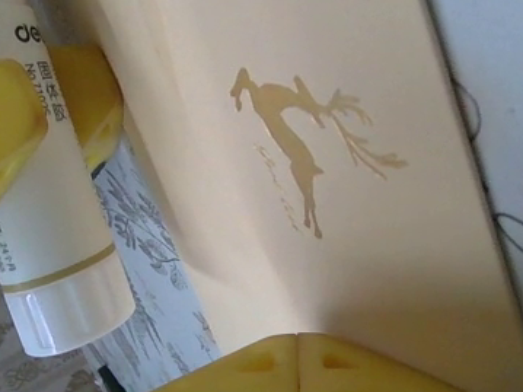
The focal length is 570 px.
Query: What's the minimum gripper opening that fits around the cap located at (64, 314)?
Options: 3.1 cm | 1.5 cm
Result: 1.5 cm
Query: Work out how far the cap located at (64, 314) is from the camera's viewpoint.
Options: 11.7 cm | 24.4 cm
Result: 11.7 cm
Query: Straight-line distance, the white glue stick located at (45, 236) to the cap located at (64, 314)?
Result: 1.7 cm.
